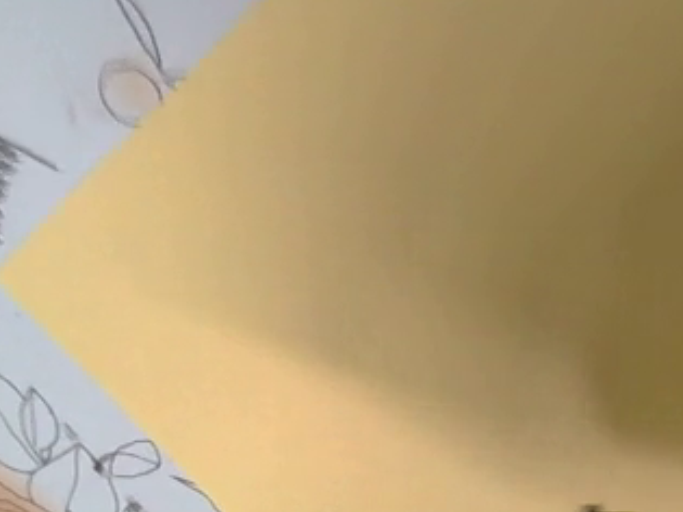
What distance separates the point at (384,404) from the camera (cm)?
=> 11.7 cm
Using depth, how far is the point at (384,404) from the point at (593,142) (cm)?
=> 4.6 cm
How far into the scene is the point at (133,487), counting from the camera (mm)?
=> 136 mm
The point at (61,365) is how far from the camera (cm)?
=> 13.2 cm
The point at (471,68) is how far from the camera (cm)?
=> 9.6 cm
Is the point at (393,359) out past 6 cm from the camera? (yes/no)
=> Yes
